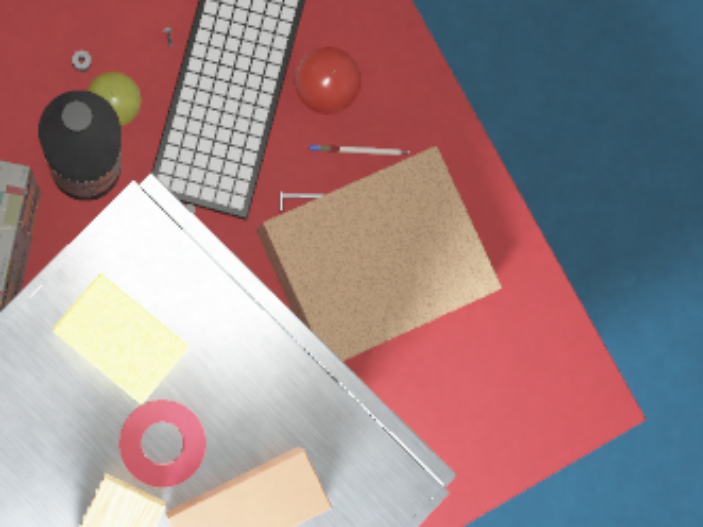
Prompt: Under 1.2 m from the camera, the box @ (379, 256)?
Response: No

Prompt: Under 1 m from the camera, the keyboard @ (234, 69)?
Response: No

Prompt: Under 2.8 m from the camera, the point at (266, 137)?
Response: Yes

